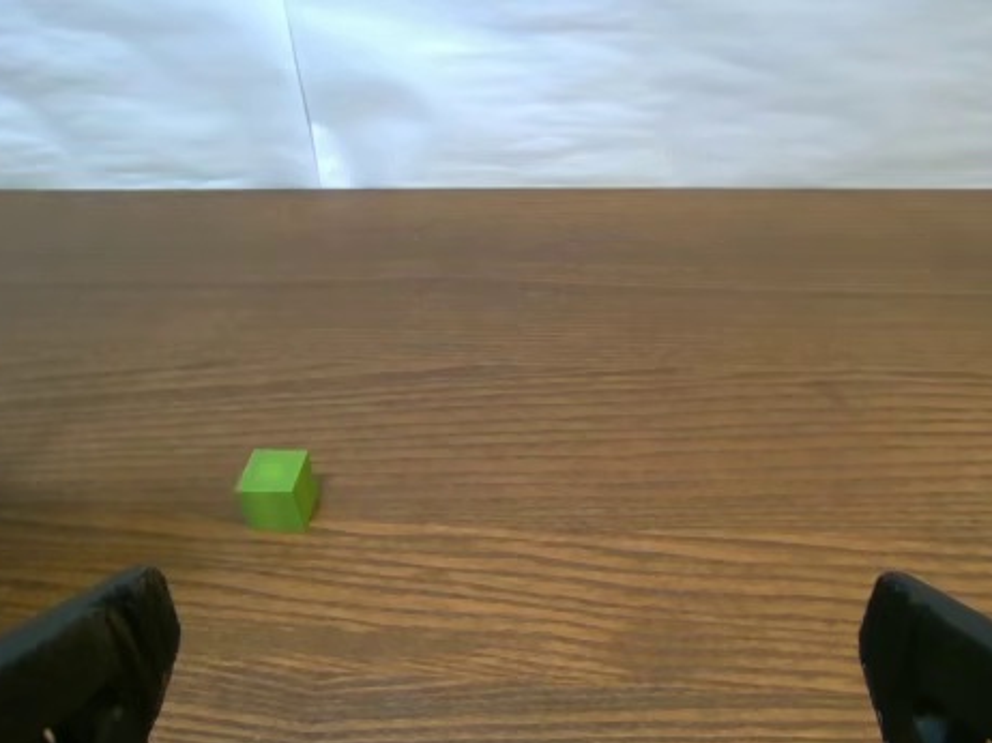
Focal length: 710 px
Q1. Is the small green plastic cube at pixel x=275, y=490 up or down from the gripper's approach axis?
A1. down

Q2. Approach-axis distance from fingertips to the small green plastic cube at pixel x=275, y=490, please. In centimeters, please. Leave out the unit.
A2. 18.1

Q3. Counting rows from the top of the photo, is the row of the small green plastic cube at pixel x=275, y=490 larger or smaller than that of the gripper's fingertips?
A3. smaller

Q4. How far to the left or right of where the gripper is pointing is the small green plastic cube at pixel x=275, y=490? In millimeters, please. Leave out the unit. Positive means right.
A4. -110

